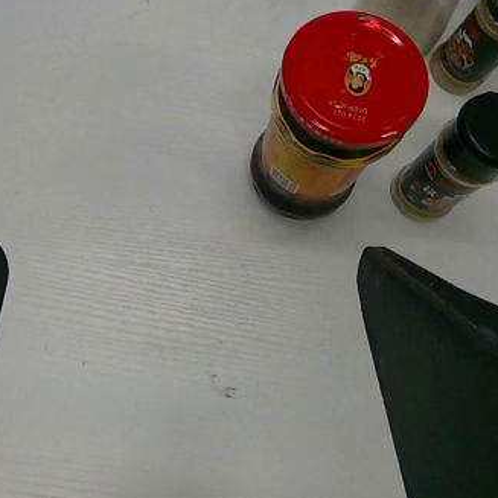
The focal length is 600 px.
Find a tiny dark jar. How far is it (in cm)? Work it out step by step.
Location: (492, 134)
Edge pixels: (439, 136), (488, 184)
Apparent size = √((488 - 439)² + (184 - 136)²) = 69 px
Actual size ≈ 3.4 cm
Depth = focal length × actual size / apparent size = 600 × 3.4 / 69 = 29.6 cm
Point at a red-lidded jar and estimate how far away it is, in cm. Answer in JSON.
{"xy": [354, 84], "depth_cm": 25.3}
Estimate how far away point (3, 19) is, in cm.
40.9
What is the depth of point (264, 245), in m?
0.367
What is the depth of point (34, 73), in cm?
39.7
